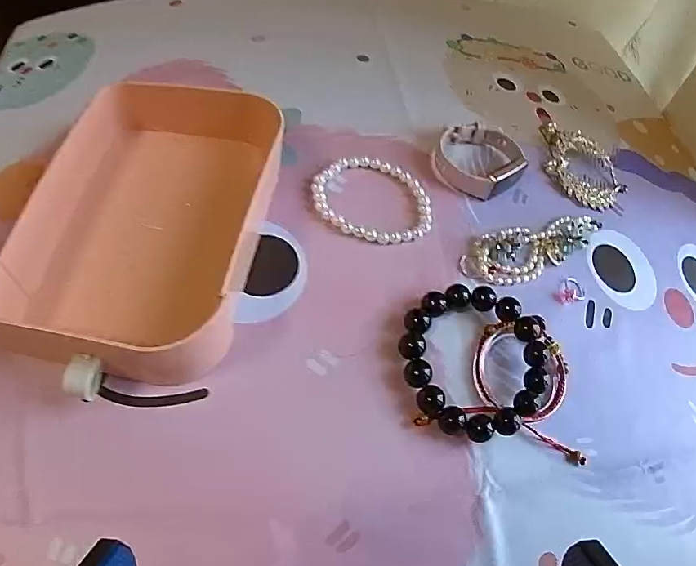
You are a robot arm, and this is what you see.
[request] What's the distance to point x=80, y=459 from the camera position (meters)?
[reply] 0.221
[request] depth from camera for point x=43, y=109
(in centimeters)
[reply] 33.7
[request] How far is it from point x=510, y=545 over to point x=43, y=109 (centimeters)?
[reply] 45.0
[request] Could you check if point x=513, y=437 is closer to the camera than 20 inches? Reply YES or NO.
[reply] YES
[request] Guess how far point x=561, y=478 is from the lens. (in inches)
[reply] 10.0
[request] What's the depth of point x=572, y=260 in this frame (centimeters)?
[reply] 33.1
